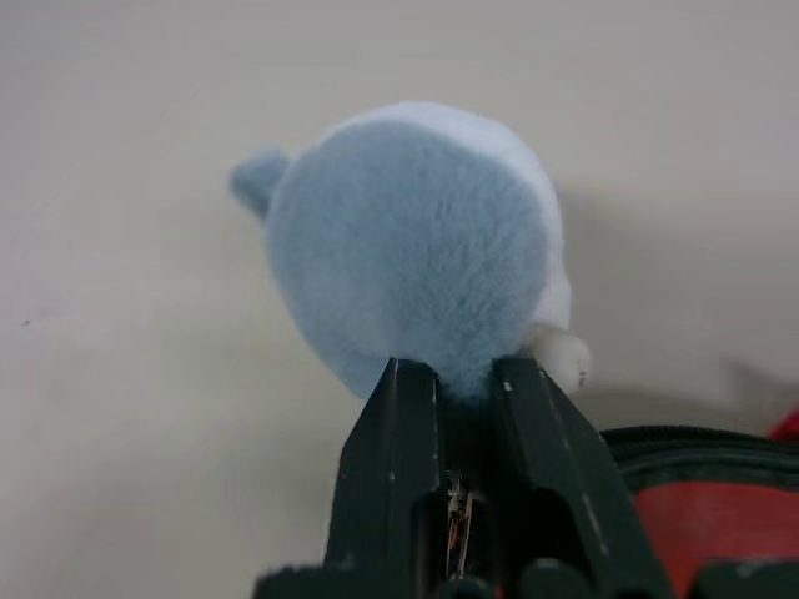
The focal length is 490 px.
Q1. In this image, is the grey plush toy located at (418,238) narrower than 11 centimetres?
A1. yes

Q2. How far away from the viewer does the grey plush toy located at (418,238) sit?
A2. Depth: 8.0 centimetres.

